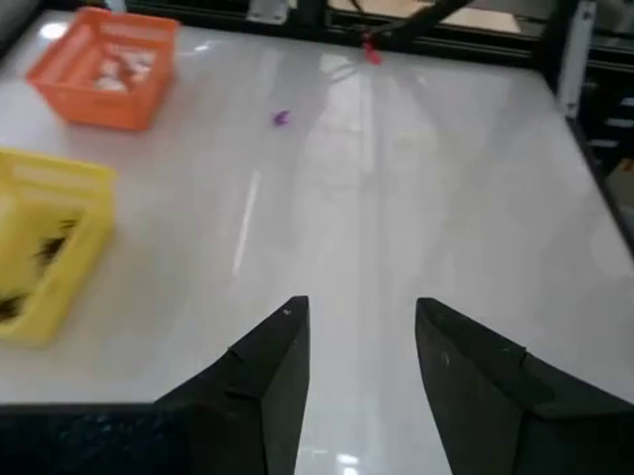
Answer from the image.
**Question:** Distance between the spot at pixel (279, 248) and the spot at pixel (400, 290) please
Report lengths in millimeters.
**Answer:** approx 116 mm

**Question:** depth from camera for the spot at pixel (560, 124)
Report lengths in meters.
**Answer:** About 0.558 m from the camera.

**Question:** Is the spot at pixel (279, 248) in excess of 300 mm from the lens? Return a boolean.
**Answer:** true

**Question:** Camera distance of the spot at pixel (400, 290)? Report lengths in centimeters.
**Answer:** 38.0 cm, roughly.

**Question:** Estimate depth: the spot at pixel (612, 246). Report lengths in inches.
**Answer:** Looks like 17.2 in.

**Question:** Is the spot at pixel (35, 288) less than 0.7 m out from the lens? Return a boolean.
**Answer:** true

